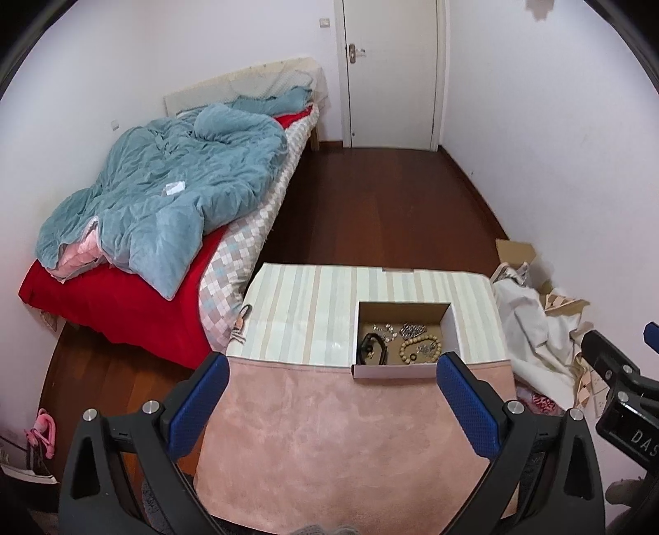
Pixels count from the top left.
<question>Distance from the spot at pixel x=450, y=233 to the spot at pixel x=276, y=480 (cm)? Round it.</question>
<answer>Around 141 cm.</answer>
<question>Which one is more distant from the lens: the spot at pixel x=327, y=226 or the spot at pixel x=274, y=281?</question>
<answer>The spot at pixel x=327, y=226.</answer>
<question>Who's farther from the camera here, the spot at pixel x=276, y=480 or the spot at pixel x=450, y=233?</question>
<answer>The spot at pixel x=450, y=233.</answer>
<question>What is the distance between the camera and the spot at pixel x=290, y=250 (cm)? Round it.</question>
<answer>Around 129 cm.</answer>
<question>Is distance camera to the spot at pixel x=223, y=181 smaller than 30 cm?</question>
<answer>No.</answer>
<question>What's the depth to the spot at pixel x=150, y=304 (cm)? Round it.</question>
<answer>Around 52 cm.</answer>
<question>What is the Euclidean distance between the spot at pixel x=327, y=226 and the spot at pixel x=223, y=181 (cm)? Round it.</question>
<answer>Around 78 cm.</answer>
